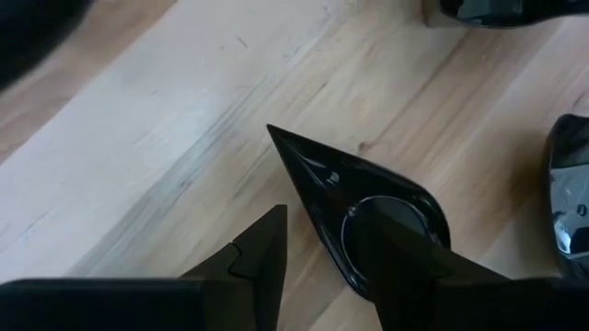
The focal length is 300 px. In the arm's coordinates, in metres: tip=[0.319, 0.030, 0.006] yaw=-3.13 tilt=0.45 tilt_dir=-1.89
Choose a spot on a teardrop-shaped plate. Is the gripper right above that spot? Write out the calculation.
Teardrop-shaped plate: at (359, 211)
Spot straight below the gripper: (323, 220)
Error right in the image ≈ 0.011 m
Error up in the image ≈ 0.004 m
Image right, in the arm's axes = (cos(yaw), sin(yaw)) = (cos(-3.13), sin(-3.13)) = (-1.000, -0.012)
Image up, in the arm's axes = (-sin(yaw), cos(yaw)) = (0.012, -1.000)
Move = error right × image right + error up × image up = 0.011 × (-1.000, -0.012) + 0.004 × (0.012, -1.000) = (-0.011, -0.004) m
Target = tip + move = (0.319, 0.030) + (-0.011, -0.004) = (0.308, 0.026) m
Distance to move = √((-0.011)² + (-0.004)²) = 0.012 m
Lined up (within 0.02 m)? 0.012 < 0.02, so yes
